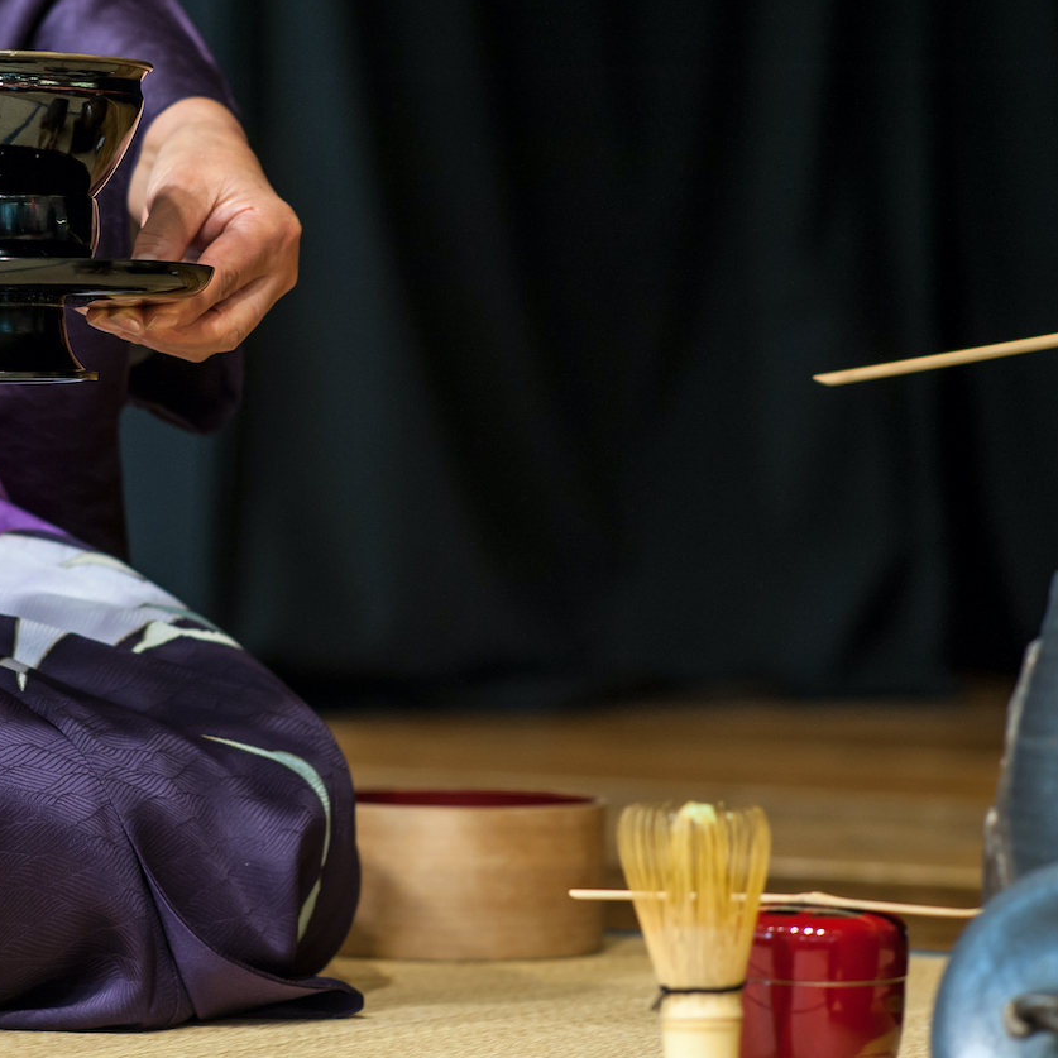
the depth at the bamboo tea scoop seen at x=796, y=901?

The depth is 135.1 centimetres.

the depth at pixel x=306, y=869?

The depth is 152.9 centimetres.

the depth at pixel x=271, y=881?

The depth is 149.8 centimetres.

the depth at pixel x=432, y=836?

The depth is 172.2 centimetres.

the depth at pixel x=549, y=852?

The depth is 173.1 centimetres.

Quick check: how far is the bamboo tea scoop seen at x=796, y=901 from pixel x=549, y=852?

Somewhere around 38.7 centimetres.

